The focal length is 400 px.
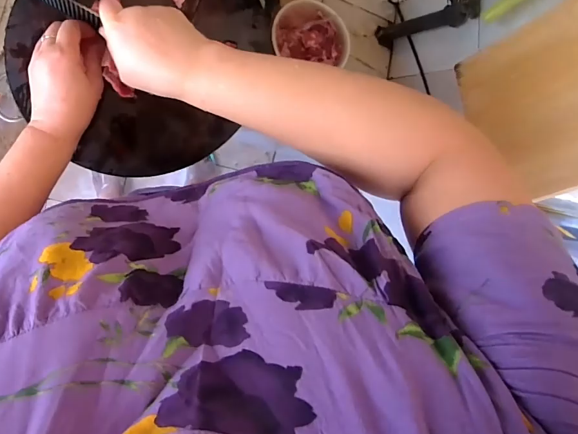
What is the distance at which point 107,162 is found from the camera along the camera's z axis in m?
0.405

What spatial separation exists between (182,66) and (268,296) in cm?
20.6

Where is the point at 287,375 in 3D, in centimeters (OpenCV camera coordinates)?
(0.3, 6.9, 16.6)

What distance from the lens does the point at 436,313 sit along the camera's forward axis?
18.9 centimetres

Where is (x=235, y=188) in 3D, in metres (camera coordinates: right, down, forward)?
(-0.037, -0.019, 0.271)

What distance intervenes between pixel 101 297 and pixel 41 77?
9.74 inches

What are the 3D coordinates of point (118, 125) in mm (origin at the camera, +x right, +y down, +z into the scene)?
(-190, -103, 410)

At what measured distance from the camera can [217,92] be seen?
30.4cm

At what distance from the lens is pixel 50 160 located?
31.2 cm

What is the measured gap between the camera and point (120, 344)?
17.5 cm

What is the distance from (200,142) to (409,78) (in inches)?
23.16

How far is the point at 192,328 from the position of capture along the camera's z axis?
0.187 m

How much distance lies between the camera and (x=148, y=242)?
239mm

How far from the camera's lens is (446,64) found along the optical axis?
0.705 m

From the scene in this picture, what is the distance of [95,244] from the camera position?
0.215 m
